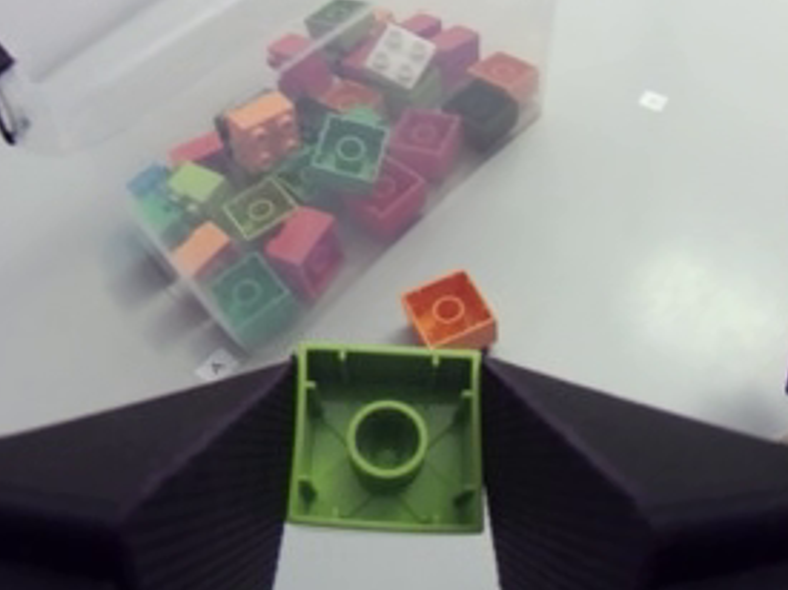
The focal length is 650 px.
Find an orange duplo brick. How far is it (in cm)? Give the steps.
Pixel: (448, 310)
Opposite edges: (416, 332), (485, 303)
Size in pixels = sqrt((485 - 416)^2 + (332 - 303)^2) = 75 px
Physical size: about 3.2 cm
Distance from the camera = focal length * physical size / size in pixels = 650 * 3.2 / 75 = 27.7 cm
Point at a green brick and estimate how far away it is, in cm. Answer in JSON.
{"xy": [391, 413], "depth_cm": 10.0}
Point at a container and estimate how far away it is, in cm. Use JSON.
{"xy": [270, 27], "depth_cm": 17.8}
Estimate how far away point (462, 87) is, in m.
0.30
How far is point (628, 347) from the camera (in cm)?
26.9
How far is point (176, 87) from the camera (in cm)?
16.5
